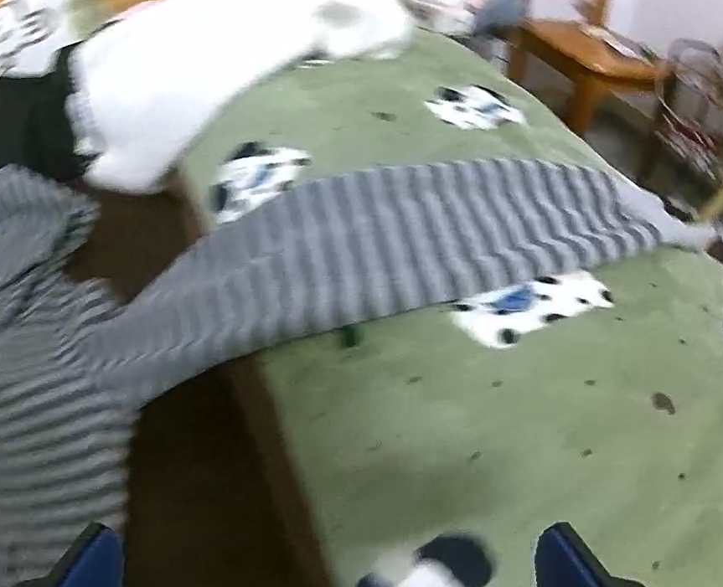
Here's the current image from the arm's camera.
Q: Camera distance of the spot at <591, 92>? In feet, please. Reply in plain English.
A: The camera sees the spot at <591, 92> at a depth of 3.8 ft.
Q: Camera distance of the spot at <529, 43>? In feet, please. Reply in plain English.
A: The camera sees the spot at <529, 43> at a depth of 4.3 ft.
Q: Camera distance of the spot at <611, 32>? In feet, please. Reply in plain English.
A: The camera sees the spot at <611, 32> at a depth of 4.4 ft.
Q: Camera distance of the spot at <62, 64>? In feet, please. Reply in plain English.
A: The camera sees the spot at <62, 64> at a depth of 2.4 ft.
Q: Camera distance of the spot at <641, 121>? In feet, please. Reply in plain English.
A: The camera sees the spot at <641, 121> at a depth of 5.4 ft.
